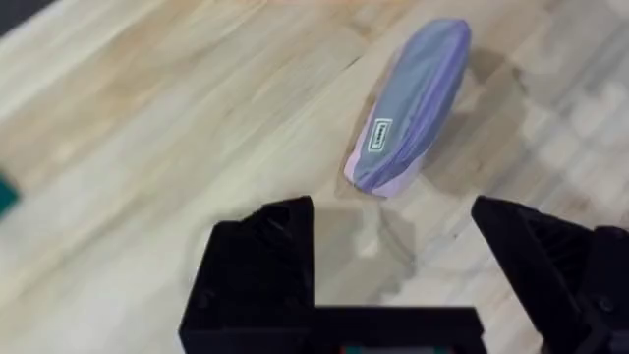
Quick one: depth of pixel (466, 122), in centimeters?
Approximately 47 centimeters.
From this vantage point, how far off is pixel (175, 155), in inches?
Approximately 17 inches.
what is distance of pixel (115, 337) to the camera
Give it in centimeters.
Approximately 39 centimeters.
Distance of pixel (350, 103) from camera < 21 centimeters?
No.
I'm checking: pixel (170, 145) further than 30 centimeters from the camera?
Yes.
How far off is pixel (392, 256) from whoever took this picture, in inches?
Approximately 17 inches.
